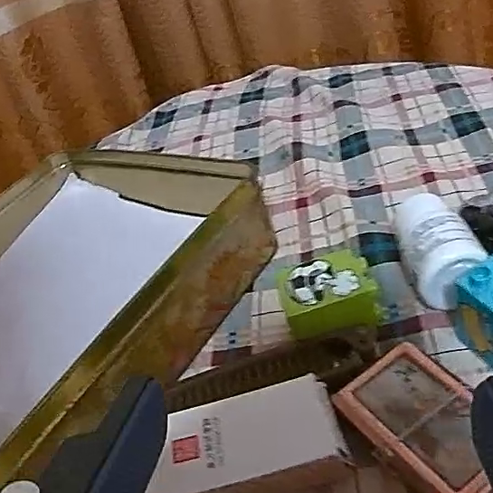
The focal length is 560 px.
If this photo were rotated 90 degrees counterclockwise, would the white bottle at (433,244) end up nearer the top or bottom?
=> Top.
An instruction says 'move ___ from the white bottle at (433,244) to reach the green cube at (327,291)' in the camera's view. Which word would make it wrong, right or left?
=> Right.
